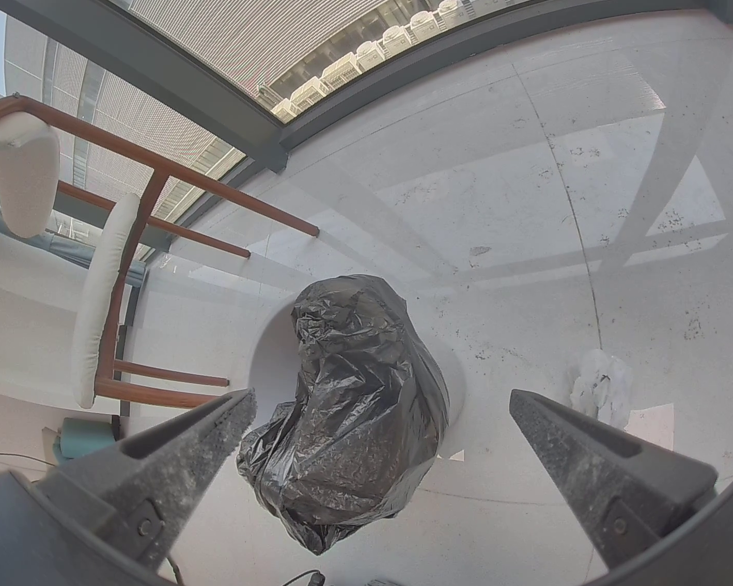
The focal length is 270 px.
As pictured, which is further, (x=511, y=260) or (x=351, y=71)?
(x=351, y=71)

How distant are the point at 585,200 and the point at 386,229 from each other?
0.38 meters

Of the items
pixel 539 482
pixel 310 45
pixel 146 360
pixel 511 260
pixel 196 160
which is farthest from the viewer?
pixel 146 360

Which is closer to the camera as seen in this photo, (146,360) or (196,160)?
(196,160)

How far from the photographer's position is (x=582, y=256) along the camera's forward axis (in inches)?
12.88

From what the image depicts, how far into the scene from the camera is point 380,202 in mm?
583

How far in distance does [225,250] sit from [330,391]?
0.77 metres

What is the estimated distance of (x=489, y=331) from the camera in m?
0.39

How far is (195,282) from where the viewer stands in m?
1.17

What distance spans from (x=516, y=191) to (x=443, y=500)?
1.741ft

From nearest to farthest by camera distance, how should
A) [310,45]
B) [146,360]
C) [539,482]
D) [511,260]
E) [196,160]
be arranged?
[539,482]
[511,260]
[310,45]
[196,160]
[146,360]

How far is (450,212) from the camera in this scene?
477 millimetres

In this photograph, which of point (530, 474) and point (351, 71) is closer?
point (530, 474)

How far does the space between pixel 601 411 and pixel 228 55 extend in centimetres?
117.9

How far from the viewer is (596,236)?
12.50 inches

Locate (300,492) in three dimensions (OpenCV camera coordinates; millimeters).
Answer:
(-58, 171, 199)

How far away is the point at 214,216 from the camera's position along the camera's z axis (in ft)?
3.97

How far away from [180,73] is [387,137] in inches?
25.55

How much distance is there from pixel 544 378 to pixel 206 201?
60.45 inches

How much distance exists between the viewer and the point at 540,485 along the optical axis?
0.935ft

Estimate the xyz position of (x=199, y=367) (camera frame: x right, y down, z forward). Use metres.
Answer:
(-0.646, 0.296, 0.935)

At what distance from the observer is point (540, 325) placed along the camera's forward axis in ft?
1.14

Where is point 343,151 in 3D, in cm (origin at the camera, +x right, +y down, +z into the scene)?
(-7.2, -41.5, 71.8)
